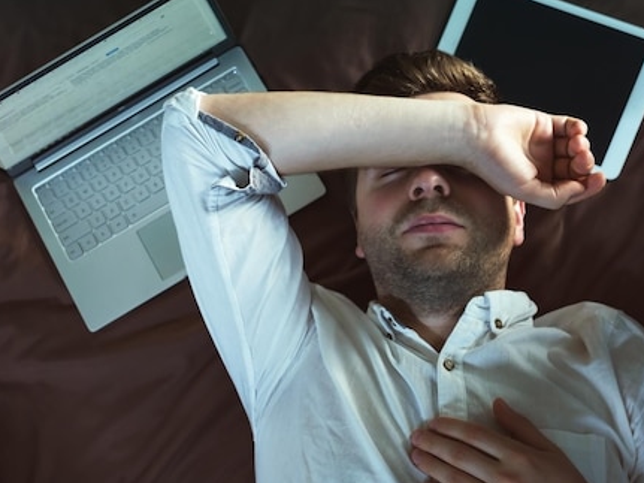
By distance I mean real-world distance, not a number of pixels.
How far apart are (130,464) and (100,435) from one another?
0.19 feet

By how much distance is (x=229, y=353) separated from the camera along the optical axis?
37.3 inches

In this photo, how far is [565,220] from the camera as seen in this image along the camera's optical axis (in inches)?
45.5

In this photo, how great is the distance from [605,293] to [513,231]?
0.23m

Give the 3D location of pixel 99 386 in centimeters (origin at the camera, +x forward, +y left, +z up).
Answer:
(114, 31, -21)

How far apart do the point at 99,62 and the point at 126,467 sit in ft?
1.87

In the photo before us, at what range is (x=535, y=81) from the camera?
1.19m

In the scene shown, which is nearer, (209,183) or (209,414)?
(209,183)

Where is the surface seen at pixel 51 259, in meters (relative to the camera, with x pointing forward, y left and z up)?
(1.19, 0.40, -0.03)

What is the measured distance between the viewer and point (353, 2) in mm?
1286

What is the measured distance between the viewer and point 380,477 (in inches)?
34.7

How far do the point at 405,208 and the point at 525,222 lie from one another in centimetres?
30

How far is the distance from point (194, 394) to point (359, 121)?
19.1 inches

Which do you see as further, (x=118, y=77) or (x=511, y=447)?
(x=118, y=77)

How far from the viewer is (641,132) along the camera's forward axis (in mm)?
1164

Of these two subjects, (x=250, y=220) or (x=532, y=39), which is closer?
(x=250, y=220)

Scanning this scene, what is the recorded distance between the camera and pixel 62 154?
121cm

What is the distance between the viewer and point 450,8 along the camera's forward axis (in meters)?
1.27

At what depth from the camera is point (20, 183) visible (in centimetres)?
122

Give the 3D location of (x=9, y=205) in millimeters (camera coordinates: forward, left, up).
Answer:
(1218, 468, 53)

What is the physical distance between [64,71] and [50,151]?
135mm
